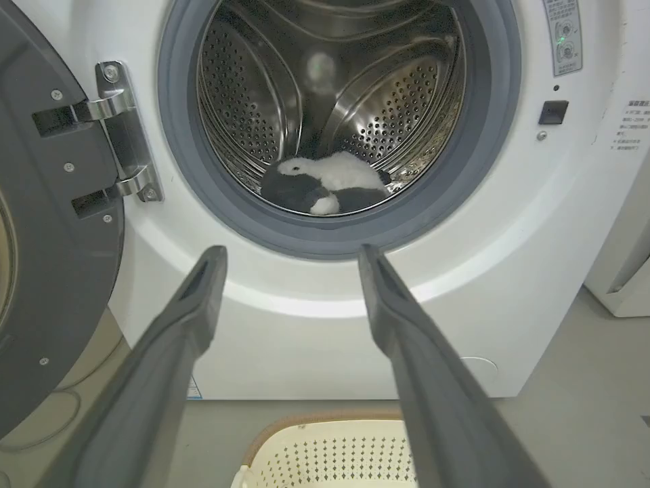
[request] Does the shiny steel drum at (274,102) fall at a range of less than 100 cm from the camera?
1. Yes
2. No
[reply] 1
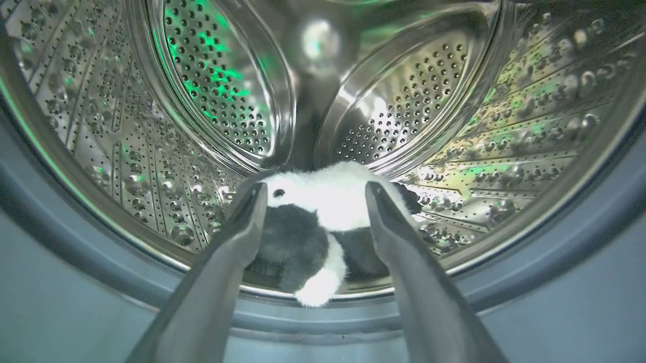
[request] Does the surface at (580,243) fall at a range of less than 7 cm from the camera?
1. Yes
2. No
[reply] 2
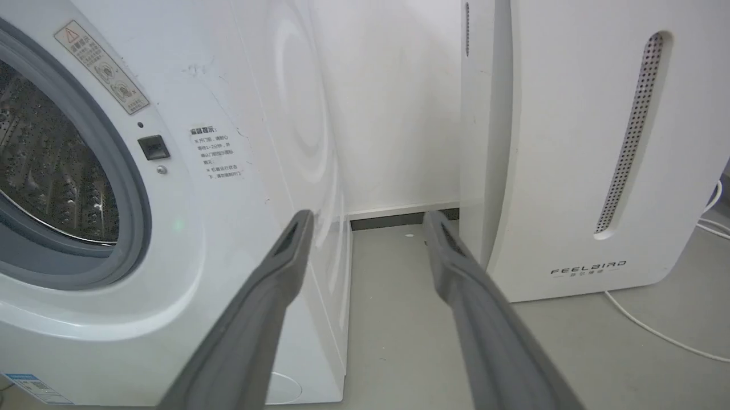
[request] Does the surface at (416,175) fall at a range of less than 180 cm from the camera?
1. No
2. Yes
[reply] 2
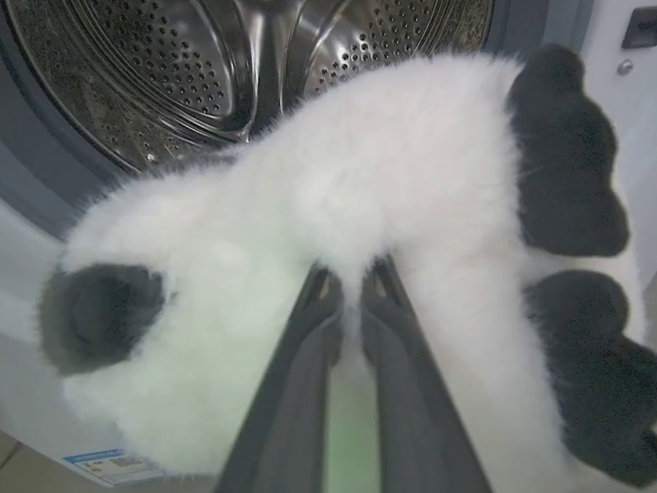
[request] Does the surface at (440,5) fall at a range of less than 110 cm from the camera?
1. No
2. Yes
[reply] 2
